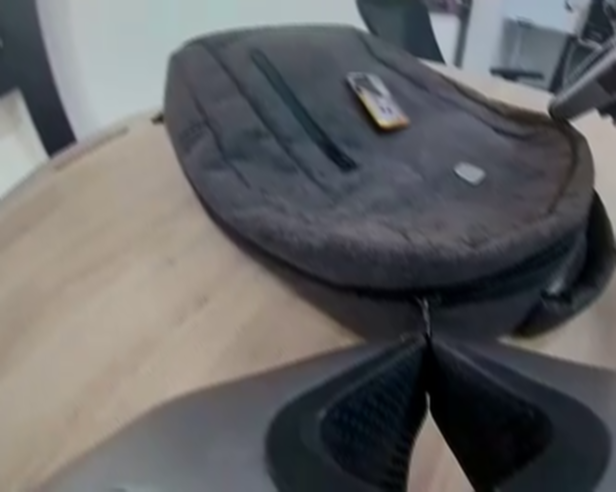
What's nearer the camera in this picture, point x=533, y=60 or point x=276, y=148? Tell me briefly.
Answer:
Point x=276, y=148.
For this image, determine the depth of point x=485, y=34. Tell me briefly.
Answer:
Looks like 60.0 inches.
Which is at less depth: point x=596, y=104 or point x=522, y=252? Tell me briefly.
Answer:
Going with point x=522, y=252.
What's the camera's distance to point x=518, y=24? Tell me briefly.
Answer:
About 60.5 inches.
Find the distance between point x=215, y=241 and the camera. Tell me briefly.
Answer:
I'd say 8.3 inches.
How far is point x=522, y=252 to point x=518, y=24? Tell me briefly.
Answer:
The distance is about 118.3 inches.
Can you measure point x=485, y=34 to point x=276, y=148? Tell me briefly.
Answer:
It comes to 98.3 inches.
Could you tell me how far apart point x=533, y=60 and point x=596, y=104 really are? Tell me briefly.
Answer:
Roughly 112.4 inches.
